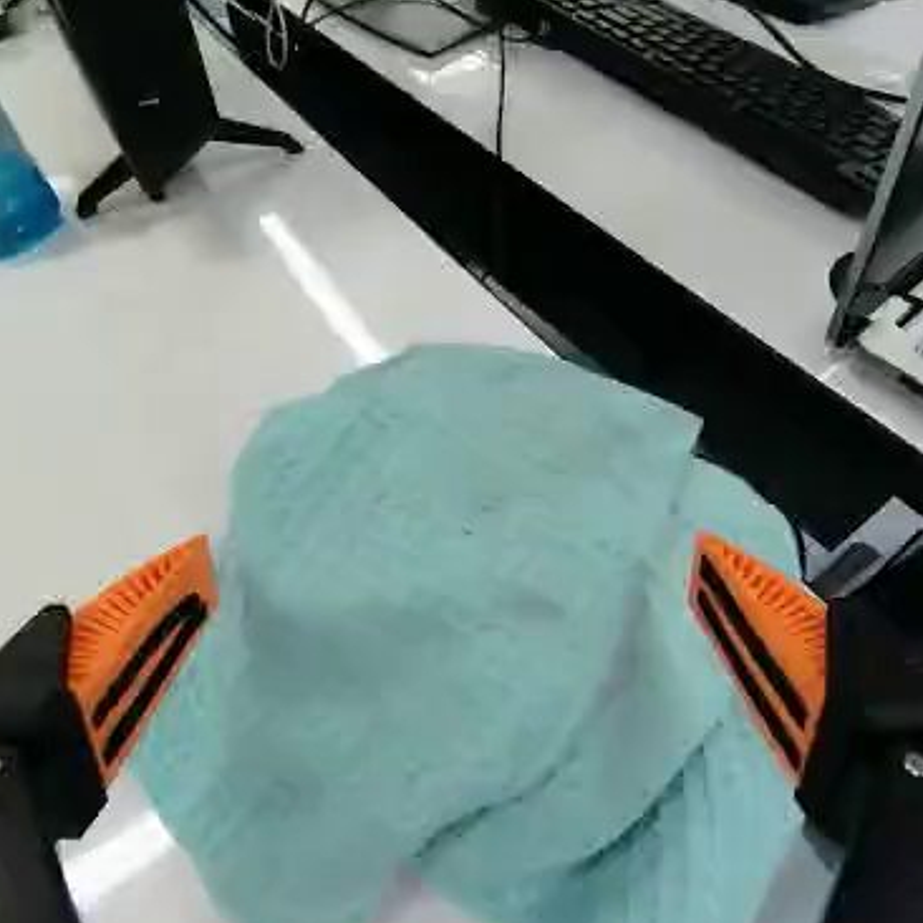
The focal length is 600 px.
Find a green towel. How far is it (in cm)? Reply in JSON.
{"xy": [452, 682], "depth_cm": 17.2}
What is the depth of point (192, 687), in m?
0.21
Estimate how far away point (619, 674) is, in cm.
17.4
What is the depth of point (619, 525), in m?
0.20
